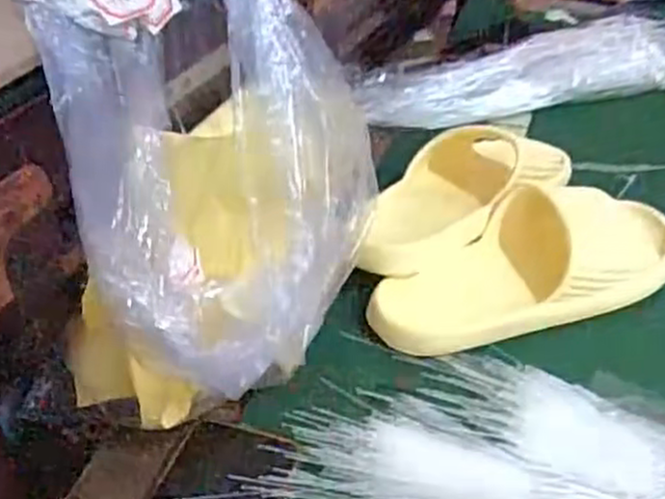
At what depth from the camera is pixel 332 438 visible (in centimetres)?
49.5

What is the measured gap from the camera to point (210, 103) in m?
0.512

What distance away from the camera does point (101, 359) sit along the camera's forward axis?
1.641 feet

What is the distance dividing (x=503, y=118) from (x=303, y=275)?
45.3 cm

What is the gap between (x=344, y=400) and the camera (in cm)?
53.3

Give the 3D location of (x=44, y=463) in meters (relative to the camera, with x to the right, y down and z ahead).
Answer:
(-0.194, 0.144, 0.488)

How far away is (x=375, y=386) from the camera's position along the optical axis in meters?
0.545

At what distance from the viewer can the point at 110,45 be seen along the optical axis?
0.409 m

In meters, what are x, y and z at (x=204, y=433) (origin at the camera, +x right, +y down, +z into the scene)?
(-0.086, 0.124, 0.503)

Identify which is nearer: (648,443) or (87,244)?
(87,244)

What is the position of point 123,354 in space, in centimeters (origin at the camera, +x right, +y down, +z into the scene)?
(-13.4, 6.7, 47.8)

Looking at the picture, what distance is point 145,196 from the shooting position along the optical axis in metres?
0.406

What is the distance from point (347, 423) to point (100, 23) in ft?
0.942

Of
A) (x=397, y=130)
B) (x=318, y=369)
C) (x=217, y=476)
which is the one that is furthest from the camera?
(x=397, y=130)

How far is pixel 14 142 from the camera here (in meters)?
0.390

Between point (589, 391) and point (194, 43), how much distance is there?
340 millimetres

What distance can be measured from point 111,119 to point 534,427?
319mm

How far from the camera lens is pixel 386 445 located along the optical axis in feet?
1.595

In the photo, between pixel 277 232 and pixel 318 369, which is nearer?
pixel 277 232

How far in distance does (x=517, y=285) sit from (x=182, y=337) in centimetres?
31.1

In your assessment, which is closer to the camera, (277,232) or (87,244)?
(87,244)

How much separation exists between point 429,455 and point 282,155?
20.8cm

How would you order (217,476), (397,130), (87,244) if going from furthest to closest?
1. (397,130)
2. (217,476)
3. (87,244)
